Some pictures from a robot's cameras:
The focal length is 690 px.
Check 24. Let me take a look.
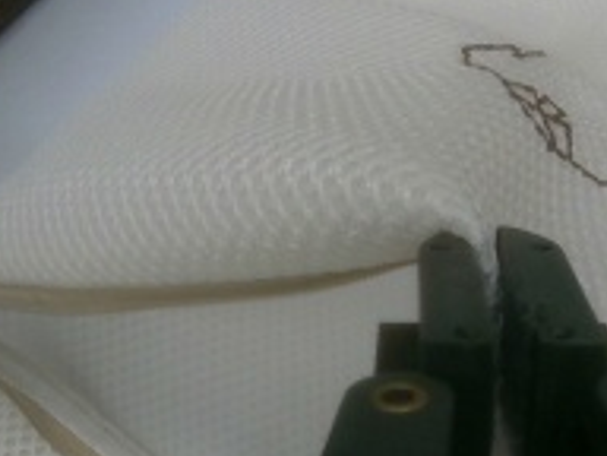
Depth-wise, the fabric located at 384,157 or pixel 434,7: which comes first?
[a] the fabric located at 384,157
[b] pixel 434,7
[a]
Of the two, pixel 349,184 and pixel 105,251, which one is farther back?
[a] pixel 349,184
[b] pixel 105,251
[b]
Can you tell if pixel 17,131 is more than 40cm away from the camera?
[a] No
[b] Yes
[a]
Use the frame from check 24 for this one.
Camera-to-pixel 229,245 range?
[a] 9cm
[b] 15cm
[b]
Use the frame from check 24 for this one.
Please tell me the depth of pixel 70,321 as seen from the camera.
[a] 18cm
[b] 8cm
[a]
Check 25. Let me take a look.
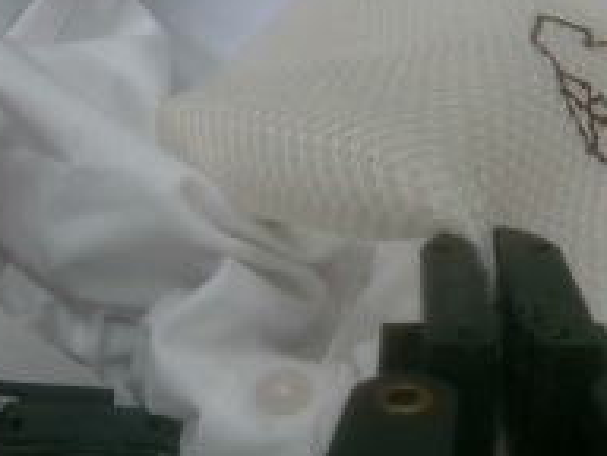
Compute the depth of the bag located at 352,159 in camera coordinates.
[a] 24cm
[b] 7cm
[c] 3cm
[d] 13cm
[d]
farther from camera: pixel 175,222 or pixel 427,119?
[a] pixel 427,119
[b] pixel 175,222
[b]
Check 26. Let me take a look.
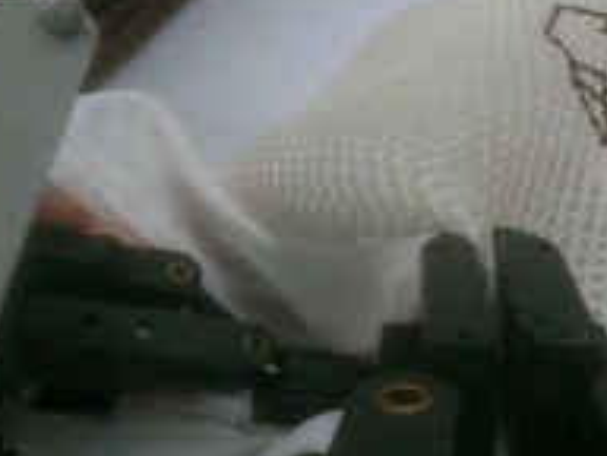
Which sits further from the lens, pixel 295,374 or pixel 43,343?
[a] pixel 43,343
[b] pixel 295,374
[b]
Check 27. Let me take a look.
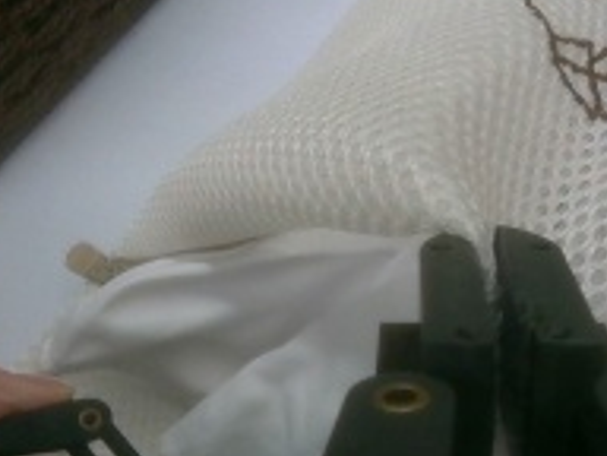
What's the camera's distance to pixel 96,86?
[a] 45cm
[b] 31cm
[b]
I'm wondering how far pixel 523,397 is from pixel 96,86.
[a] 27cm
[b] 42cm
[a]
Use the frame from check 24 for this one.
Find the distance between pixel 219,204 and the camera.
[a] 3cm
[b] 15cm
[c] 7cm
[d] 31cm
[b]
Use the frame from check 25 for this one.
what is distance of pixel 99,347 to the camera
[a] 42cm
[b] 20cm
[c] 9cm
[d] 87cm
[b]
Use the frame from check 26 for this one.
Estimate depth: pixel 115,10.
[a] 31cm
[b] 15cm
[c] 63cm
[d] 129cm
[a]
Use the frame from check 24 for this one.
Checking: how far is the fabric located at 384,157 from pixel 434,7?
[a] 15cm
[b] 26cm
[a]
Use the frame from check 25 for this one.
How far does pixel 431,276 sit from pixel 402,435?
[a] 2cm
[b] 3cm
[b]
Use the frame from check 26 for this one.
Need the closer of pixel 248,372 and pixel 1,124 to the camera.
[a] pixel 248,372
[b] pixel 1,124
[b]
